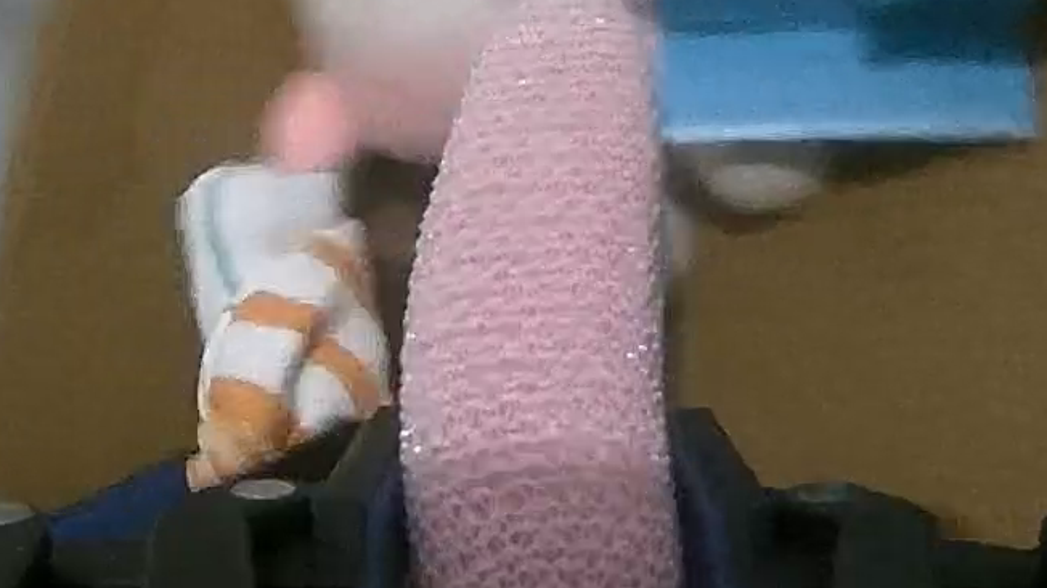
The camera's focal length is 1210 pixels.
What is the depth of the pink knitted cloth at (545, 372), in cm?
13.4
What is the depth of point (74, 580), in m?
0.084
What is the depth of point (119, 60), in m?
0.259
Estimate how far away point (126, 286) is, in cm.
25.1
